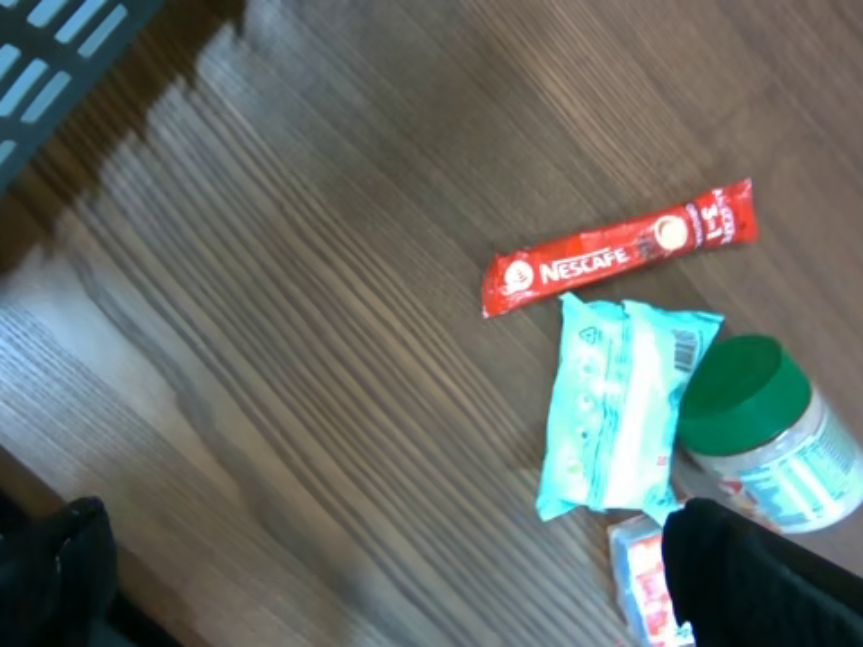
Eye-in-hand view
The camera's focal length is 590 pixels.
width of the green-lidded jar in scene - 62 millimetres
the green-lidded jar camera depth - 269 millimetres
depth at the red Nescafe stick sachet - 306 millimetres
